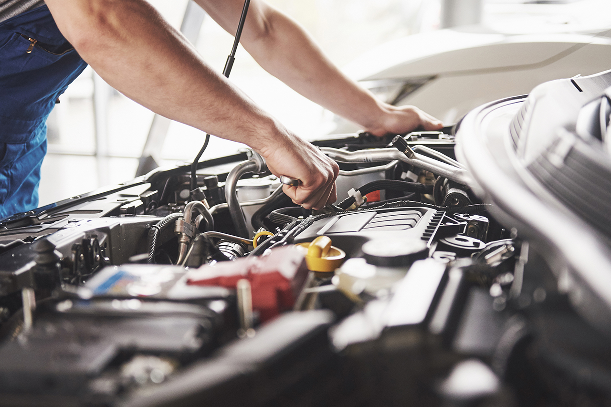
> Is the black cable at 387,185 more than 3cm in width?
no
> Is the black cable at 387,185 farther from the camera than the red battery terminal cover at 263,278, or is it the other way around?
black cable
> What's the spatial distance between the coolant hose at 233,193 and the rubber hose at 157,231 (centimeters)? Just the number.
15.5
